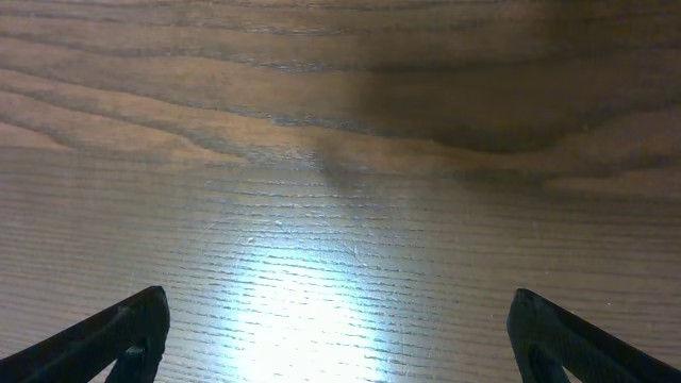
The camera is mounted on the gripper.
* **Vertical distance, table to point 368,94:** 0.000 m.
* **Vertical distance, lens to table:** 0.164 m.
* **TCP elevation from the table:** 0.074 m.
